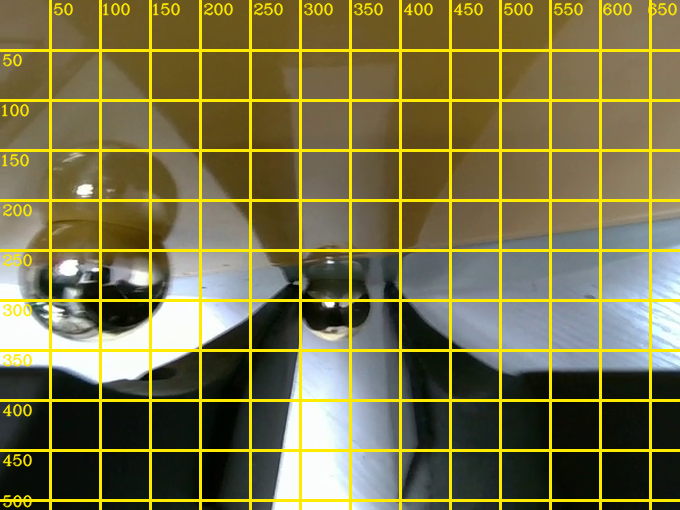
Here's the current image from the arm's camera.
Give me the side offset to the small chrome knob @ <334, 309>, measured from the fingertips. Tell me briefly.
Maybe 0.2 centimeters left.
